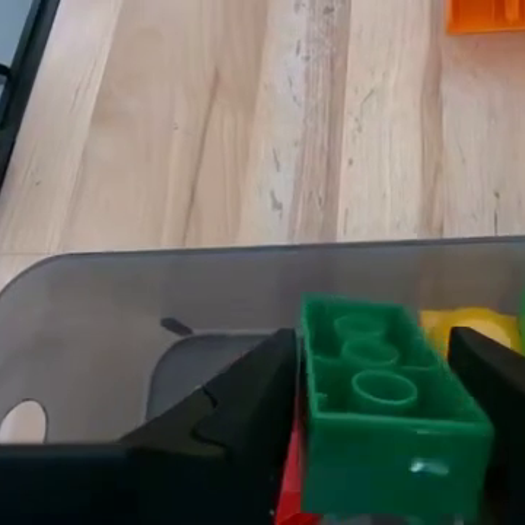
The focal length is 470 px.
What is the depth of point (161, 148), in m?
0.243
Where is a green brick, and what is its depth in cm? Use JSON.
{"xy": [384, 401], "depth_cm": 7.8}
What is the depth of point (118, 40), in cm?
27.3
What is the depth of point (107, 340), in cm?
17.4
